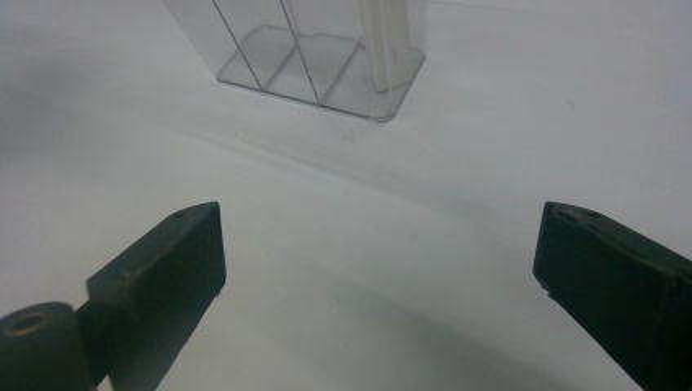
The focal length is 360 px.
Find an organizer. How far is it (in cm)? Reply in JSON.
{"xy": [327, 52], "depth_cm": 16.0}
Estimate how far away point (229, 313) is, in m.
0.15
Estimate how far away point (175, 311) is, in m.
0.07
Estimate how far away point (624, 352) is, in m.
0.07
